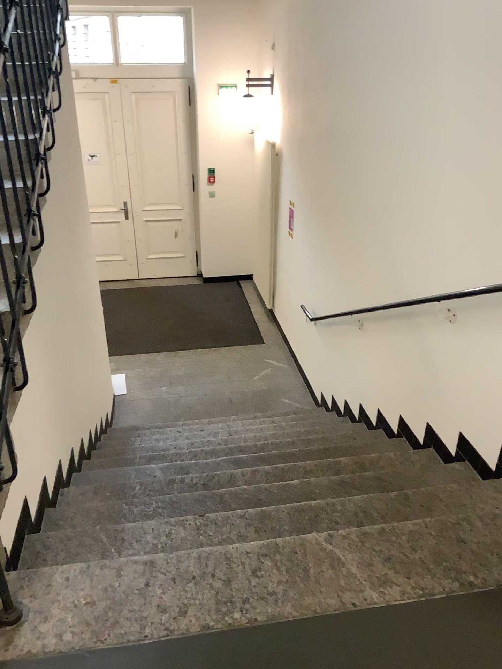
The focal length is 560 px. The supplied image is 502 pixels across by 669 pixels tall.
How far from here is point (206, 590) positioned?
1651 millimetres

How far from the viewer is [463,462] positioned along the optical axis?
8.77 feet

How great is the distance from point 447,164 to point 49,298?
77.8 inches

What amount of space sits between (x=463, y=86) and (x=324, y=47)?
7.62ft

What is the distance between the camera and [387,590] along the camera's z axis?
5.42 feet

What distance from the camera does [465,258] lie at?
2578mm

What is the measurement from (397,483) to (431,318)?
0.97 metres

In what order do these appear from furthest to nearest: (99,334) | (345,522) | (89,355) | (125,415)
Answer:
(125,415)
(99,334)
(89,355)
(345,522)

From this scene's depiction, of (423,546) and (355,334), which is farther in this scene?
(355,334)

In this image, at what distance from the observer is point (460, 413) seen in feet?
8.94

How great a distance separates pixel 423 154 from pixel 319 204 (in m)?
2.01

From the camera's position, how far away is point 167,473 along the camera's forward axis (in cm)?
288

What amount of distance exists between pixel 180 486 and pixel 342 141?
284 cm

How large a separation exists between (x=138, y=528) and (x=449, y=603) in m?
1.09

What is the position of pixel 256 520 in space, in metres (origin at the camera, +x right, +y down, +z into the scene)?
(0.02, 0.71, 2.06)

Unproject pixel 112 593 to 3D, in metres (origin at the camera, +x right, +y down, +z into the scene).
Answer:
(-0.41, 0.78, 1.64)

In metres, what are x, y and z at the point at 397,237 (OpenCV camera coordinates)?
(0.88, -0.53, 3.31)

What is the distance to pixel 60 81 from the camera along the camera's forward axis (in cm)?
254

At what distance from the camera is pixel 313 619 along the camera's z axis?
1.57 meters

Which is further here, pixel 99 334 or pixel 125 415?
pixel 125 415

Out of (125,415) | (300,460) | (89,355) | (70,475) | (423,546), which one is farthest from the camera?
(125,415)

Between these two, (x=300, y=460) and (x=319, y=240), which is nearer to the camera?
(x=300, y=460)

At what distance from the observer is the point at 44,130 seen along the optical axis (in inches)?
90.6
